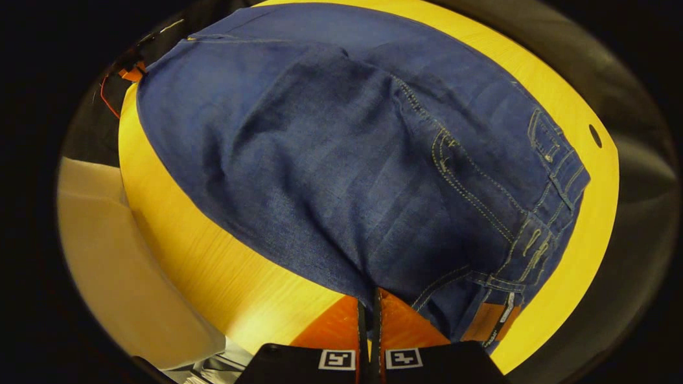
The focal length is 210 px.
Input: How far away does the waistband at (536,241) sit from the point where this was shot in centimetres?
Output: about 11.1 cm
Input: how far away is the jeans at (342,157) from the camera in this shot
Measure in centimetres.
Output: about 14.3 cm
Input: Distance of pixel (258,150) from the lens in centimetres?
Output: about 15.1 cm
Input: How far into the scene is pixel (225,155), counting from the camera in centimetres?
Output: about 15.4 cm
Input: Estimate how far the jeans at (342,157) lies from pixel (314,126) in the physical scene. Measure in centimetres.
Output: about 3.5 cm
Input: Pixel (258,150) to the waistband at (536,241), how far in centimetres?
Output: about 24.2 cm
Input: dist pixel (225,155) to pixel (272,280) in centimetres?
Output: about 12.0 cm
